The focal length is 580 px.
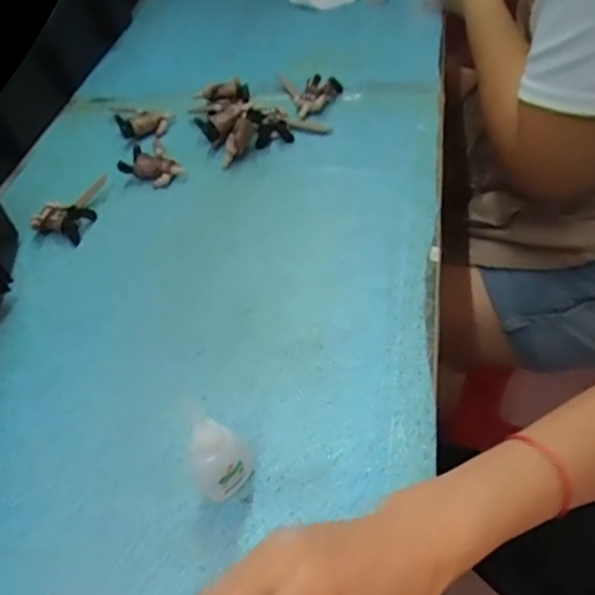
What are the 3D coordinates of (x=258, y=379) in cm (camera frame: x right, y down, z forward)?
(-2.7, 5.7, 40.1)

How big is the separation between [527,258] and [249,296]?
0.373 m

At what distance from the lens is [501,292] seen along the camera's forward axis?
0.688 m

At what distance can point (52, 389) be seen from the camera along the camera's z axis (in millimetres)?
408

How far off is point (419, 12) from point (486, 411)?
628 millimetres

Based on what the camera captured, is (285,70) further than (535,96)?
Yes

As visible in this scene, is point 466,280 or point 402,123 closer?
point 402,123

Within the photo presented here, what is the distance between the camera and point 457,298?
766mm

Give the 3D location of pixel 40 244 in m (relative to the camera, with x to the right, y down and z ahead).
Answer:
(-0.227, -0.046, 0.508)

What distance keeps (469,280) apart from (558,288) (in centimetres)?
10.3

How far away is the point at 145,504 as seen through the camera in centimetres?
35.0

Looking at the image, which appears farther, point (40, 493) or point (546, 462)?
point (40, 493)

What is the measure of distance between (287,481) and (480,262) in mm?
439

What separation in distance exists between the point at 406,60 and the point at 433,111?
0.252ft

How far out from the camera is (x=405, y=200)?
501 mm

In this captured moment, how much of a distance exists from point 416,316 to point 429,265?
0.053 metres

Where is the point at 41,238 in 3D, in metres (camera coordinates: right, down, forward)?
(-0.227, -0.053, 0.513)

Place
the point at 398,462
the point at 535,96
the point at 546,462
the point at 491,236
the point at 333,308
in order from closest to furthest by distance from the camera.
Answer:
the point at 546,462 < the point at 398,462 < the point at 333,308 < the point at 535,96 < the point at 491,236

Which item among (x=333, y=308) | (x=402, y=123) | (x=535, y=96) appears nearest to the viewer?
(x=333, y=308)

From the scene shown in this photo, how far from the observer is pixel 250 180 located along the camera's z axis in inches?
21.40

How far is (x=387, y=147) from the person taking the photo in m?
0.552

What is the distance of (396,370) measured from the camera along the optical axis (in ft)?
1.295

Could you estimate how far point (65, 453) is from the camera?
0.376m
